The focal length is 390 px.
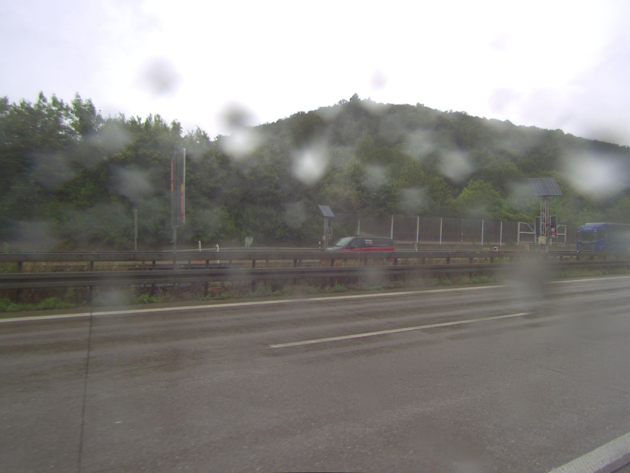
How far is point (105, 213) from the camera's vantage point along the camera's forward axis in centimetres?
3138

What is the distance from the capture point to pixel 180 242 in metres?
33.8

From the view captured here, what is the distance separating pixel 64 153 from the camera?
31798 millimetres

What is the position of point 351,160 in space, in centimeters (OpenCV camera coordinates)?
(445, -886, 4706)

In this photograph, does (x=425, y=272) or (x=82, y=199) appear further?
(x=82, y=199)

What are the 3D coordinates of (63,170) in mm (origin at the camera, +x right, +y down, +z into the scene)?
(-20436, -5188, 31970)

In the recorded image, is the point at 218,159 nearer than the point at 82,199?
No

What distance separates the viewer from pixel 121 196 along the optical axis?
110 ft

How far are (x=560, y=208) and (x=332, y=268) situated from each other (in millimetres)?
63704

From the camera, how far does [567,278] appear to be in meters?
16.2

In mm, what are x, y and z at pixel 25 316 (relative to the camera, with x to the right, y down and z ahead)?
(-5463, 1445, 7399)

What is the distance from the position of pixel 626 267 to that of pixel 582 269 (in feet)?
15.7

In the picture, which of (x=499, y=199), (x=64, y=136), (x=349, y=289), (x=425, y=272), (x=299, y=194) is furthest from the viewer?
(x=499, y=199)

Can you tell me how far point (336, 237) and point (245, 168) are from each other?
12085 millimetres

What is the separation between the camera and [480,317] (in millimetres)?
7722

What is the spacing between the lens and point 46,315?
795cm

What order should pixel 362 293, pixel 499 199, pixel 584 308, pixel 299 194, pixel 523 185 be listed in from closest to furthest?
pixel 584 308 < pixel 362 293 < pixel 299 194 < pixel 499 199 < pixel 523 185

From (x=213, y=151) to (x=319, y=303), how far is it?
31309 mm

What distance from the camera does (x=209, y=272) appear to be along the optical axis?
40.9ft

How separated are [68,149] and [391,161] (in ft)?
175

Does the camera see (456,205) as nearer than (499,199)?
Yes

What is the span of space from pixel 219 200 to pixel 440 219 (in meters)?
28.0

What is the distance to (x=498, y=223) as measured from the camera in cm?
5528
